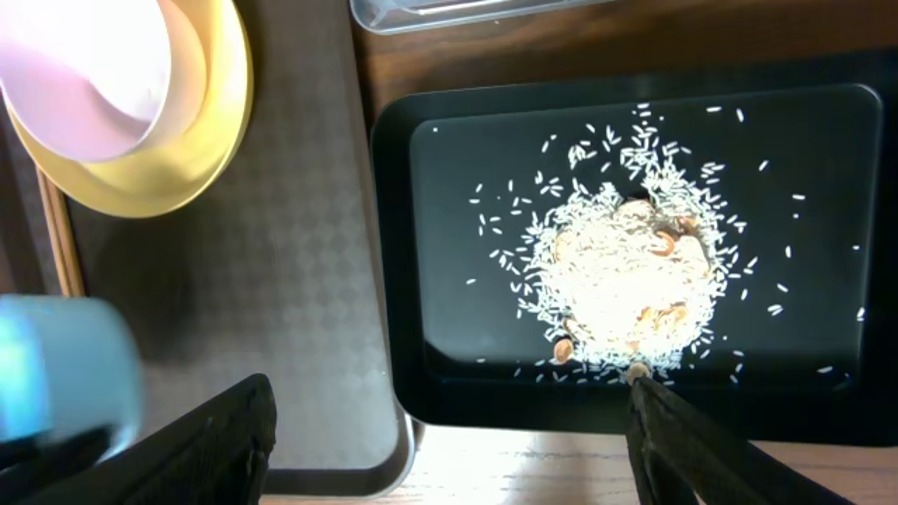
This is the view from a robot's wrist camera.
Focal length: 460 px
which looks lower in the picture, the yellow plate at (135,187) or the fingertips In the picture, the fingertips appear lower than the yellow plate at (135,187).
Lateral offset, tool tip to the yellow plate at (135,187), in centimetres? To line the gripper up with the yellow plate at (135,187), it needs to move 21.7 cm left.
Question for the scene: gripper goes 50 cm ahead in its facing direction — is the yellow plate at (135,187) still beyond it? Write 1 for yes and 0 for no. 0
